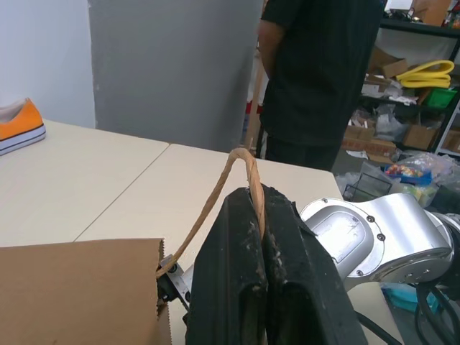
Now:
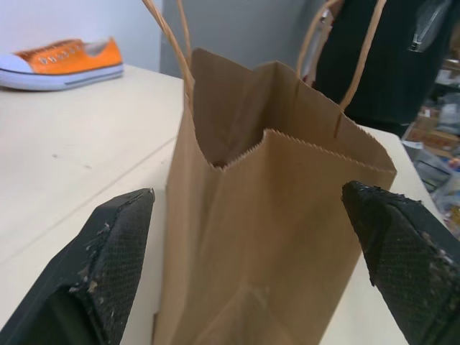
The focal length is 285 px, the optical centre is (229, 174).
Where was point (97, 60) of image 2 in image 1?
[12, 126]
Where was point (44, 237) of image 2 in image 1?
out of view
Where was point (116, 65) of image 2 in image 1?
[36, 128]
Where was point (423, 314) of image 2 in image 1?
on the gripper
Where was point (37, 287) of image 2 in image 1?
on the gripper
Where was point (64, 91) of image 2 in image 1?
out of view
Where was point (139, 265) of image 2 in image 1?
on the gripper
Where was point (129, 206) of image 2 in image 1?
on the gripper
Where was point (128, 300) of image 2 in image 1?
on the gripper
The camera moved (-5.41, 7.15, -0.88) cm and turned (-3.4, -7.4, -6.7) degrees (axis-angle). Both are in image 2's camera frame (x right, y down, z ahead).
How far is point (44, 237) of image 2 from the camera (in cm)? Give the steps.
In image 1: out of view, so can't triangulate
Estimated depth: about 24.0 cm
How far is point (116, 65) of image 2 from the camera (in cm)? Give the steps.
In image 1: (36, 128)
Lens distortion: small
With the camera's turn undone = (36, 128) rotated by (3.4, 7.4, 6.7) degrees = (91, 96)
Parallax in y = 96 - 65 = 31 px
Pixels from centre = 96 - 174 = -78 px
Depth = (focal length * move down - pixels from centre * move ahead) / parallax = (285 * 7.15 - (-78) * (-0.88)) / 31 = (2037.75 - 68.64) / 31 = 1969.11 / 31 = 63.5 cm
